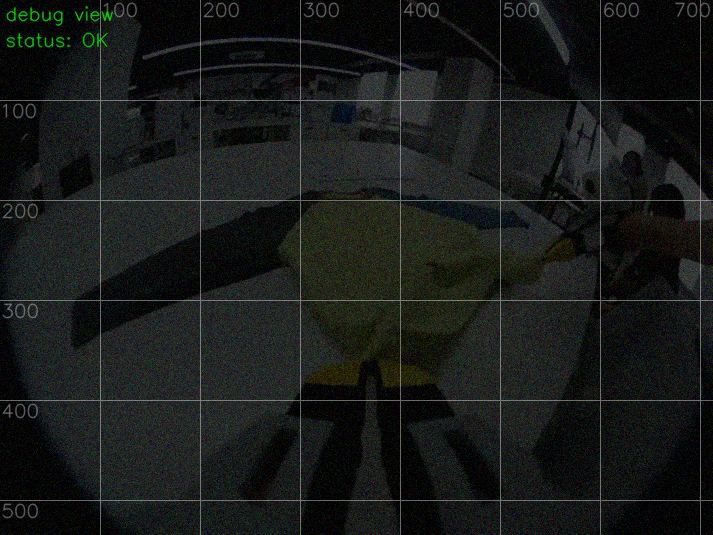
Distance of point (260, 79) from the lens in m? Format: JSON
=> {"value_m": 4.66}
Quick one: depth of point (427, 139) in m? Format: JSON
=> {"value_m": 2.59}
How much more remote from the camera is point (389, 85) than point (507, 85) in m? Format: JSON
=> {"value_m": 2.13}
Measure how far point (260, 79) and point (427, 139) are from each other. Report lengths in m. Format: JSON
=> {"value_m": 5.63}
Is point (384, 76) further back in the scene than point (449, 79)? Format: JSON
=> {"value": true}
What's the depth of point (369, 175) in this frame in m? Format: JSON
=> {"value_m": 0.61}
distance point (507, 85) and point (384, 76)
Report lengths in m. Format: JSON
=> {"value_m": 3.80}
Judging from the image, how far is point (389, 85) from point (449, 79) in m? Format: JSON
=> {"value_m": 2.89}
